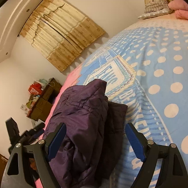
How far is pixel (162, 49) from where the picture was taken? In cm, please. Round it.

21

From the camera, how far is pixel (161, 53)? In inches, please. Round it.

8

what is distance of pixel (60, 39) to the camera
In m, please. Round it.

1.56

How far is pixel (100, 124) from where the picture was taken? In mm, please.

142

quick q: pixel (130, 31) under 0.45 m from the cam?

no

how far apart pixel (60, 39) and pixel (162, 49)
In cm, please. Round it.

196

